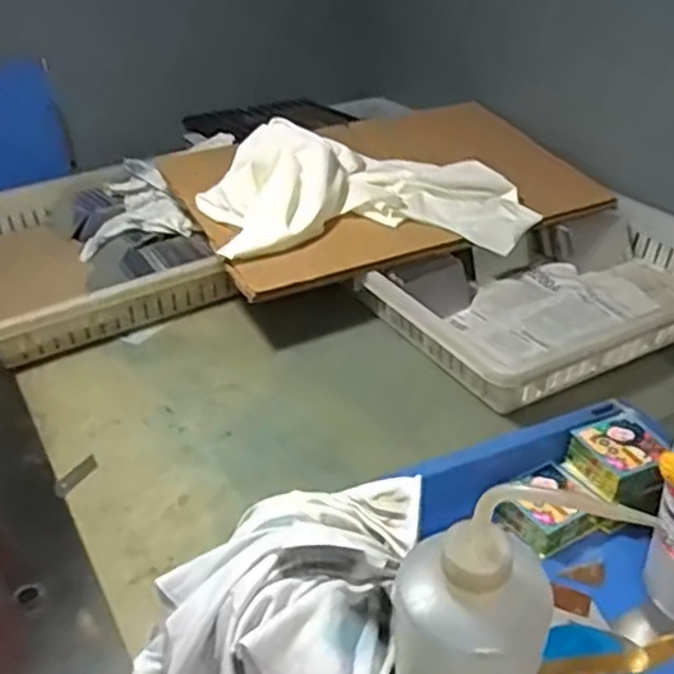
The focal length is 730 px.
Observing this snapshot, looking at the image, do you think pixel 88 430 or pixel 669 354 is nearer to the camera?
pixel 88 430

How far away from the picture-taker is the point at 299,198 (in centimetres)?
85.1

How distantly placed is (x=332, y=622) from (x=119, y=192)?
33.97 inches

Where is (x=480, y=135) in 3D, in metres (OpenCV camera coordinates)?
(0.200, -0.278, 1.049)

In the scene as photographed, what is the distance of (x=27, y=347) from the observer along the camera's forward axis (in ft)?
2.655

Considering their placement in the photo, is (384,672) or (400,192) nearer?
(384,672)

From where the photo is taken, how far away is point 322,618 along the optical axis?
0.386 m

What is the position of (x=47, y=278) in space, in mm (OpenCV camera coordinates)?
(-472, -93, 1196)

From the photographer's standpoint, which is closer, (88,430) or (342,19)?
(88,430)

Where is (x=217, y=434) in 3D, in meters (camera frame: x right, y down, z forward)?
(-0.118, 0.097, 0.712)

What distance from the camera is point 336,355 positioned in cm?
82.0

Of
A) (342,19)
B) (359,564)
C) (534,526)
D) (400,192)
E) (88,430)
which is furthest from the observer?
(342,19)

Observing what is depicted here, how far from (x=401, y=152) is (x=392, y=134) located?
1.21 inches

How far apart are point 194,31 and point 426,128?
3.060 feet

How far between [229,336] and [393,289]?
20.2cm

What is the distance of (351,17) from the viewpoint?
1699 mm

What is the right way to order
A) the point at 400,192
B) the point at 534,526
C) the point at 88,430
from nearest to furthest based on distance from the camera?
the point at 534,526, the point at 88,430, the point at 400,192

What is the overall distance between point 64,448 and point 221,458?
0.503 feet

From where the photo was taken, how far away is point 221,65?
6.043 ft

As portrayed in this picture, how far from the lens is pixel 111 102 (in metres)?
1.783

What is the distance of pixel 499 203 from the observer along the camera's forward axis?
3.020 feet

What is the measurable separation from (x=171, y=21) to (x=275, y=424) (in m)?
1.358

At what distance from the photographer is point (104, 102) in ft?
5.785
